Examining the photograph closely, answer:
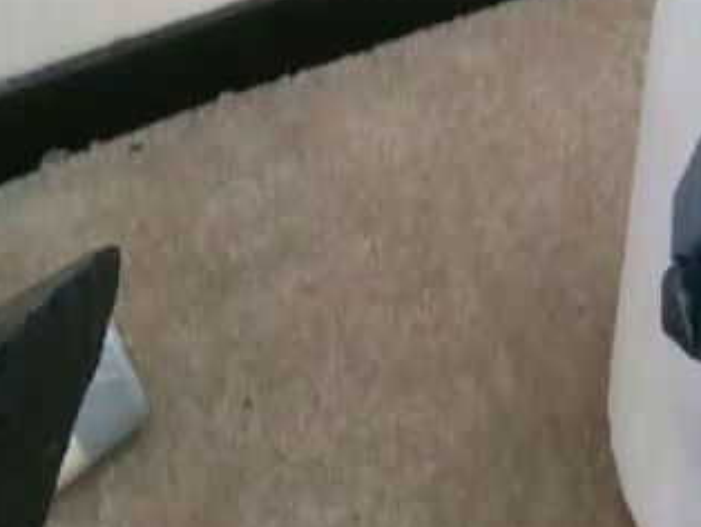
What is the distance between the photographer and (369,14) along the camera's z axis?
20.83 inches

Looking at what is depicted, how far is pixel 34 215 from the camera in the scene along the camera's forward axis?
46.0 centimetres

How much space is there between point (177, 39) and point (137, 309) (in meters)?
0.153

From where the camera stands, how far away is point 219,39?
49.8 cm

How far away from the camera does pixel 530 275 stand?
16.13 inches

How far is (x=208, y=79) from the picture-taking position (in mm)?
507

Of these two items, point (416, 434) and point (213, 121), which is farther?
point (213, 121)

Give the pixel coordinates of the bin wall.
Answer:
(679, 137)

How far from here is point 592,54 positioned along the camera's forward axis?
0.521 meters

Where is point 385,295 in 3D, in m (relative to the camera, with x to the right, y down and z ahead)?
(0.020, 0.014, 0.407)

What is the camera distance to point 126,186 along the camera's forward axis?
0.470m

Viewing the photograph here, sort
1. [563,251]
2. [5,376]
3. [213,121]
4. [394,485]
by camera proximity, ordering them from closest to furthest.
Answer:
[5,376]
[394,485]
[563,251]
[213,121]

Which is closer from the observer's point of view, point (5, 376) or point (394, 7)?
point (5, 376)

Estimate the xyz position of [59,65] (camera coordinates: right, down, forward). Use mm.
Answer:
(-189, -96, 470)

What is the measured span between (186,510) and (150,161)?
20.5 centimetres

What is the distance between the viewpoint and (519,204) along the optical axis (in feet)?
1.448

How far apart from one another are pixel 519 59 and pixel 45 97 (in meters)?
0.327

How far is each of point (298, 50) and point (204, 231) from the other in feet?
0.448
